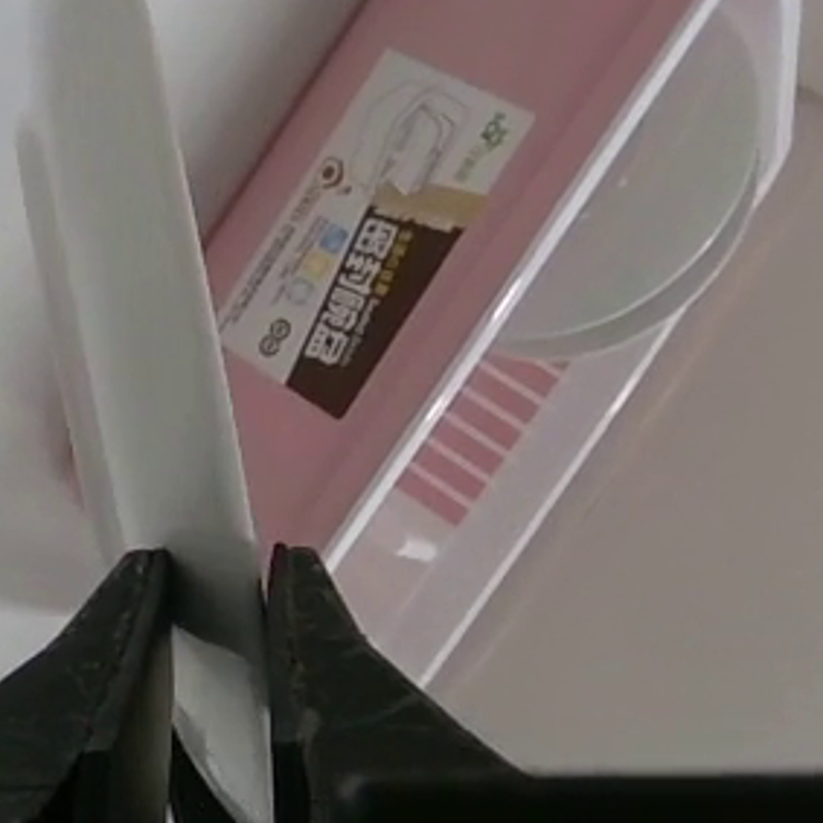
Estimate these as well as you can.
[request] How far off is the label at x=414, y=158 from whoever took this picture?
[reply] 48.3 centimetres
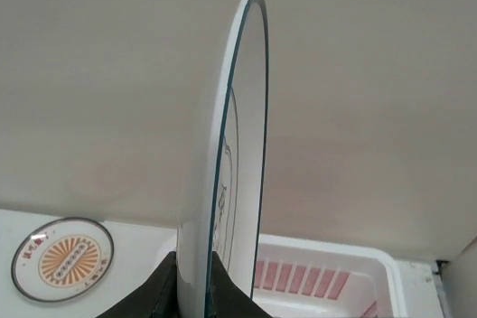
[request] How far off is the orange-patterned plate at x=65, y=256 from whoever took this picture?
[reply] 64.4 centimetres
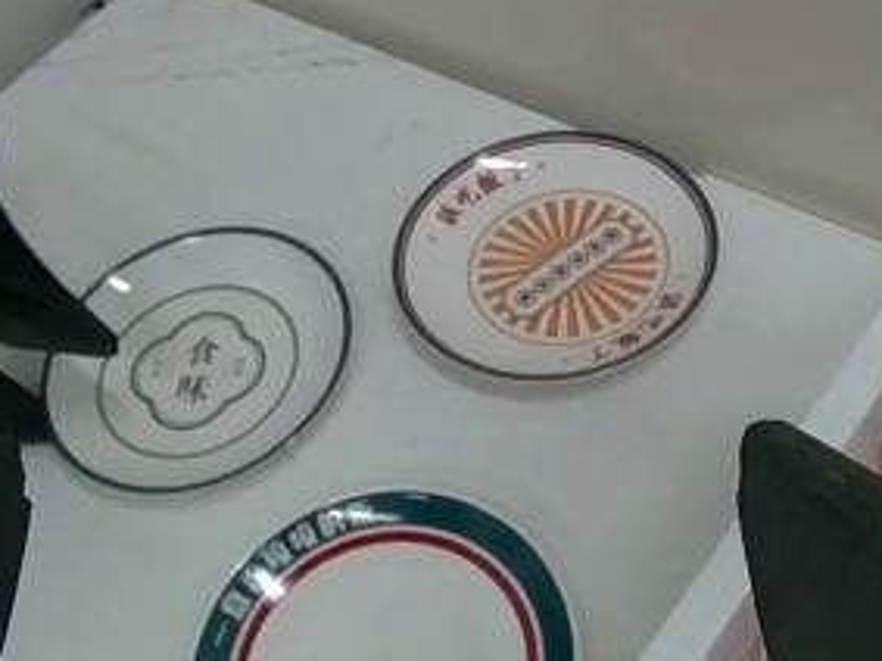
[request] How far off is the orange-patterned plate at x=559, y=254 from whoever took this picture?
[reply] 68.9 centimetres
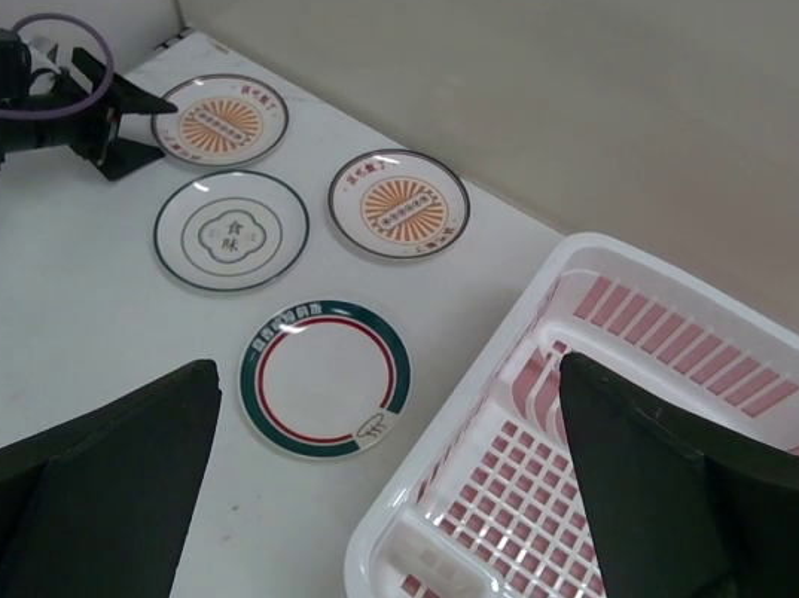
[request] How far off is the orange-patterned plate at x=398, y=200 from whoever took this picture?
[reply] 75.4 centimetres
